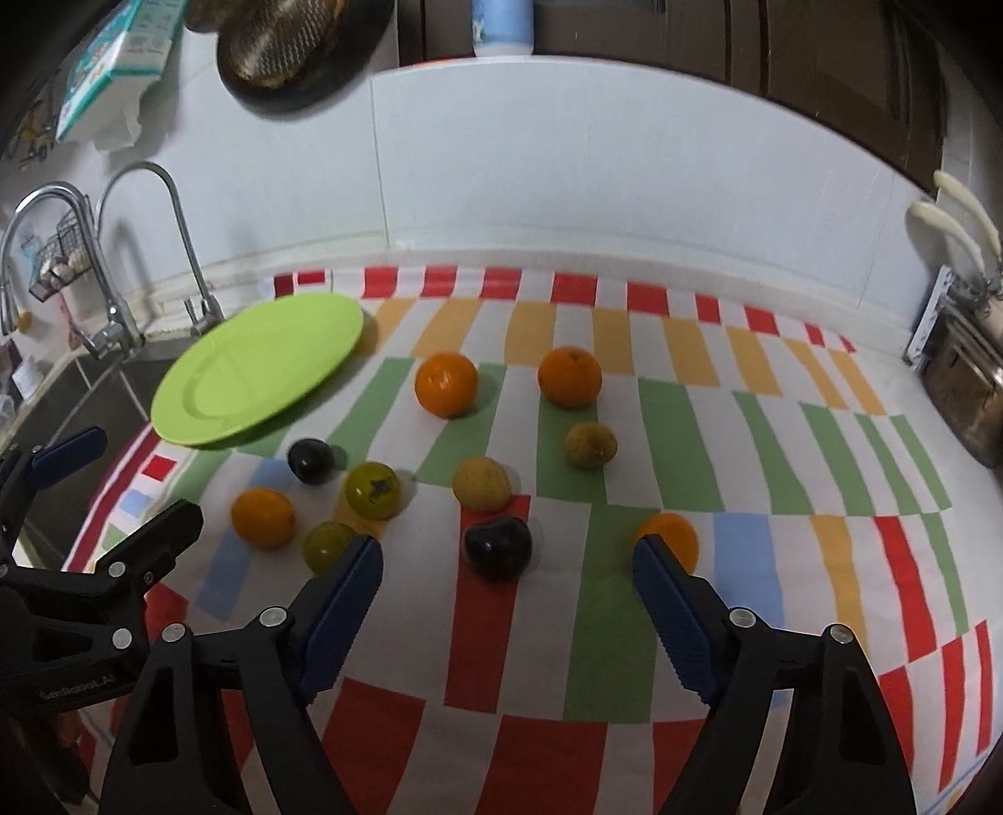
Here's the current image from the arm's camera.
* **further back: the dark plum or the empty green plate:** The empty green plate
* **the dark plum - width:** 29 millimeters
